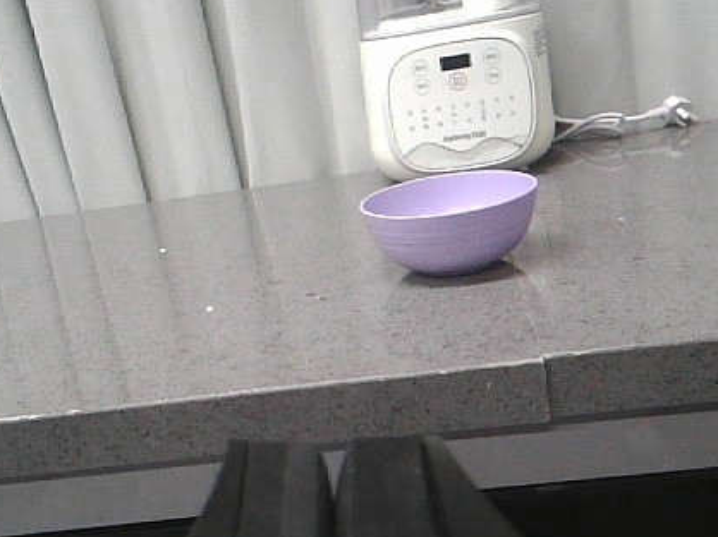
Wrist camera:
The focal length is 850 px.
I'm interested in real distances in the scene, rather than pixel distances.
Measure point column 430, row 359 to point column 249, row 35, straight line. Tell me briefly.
Somewhere around 68.0 cm.
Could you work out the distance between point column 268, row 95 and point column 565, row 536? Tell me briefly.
About 72.1 cm, straight-line.
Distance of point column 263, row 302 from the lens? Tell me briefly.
About 65.3 cm.
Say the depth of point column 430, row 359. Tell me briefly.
Somewhere near 50.1 cm.
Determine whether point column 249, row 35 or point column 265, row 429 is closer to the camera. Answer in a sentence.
It's point column 265, row 429.
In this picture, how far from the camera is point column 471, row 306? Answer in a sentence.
Its depth is about 57.3 cm.
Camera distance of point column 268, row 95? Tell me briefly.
Close to 108.5 cm.
